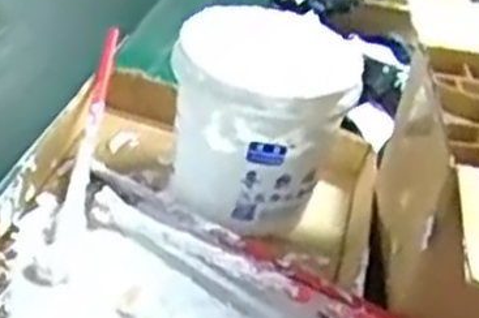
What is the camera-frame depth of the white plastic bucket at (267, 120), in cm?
63.5
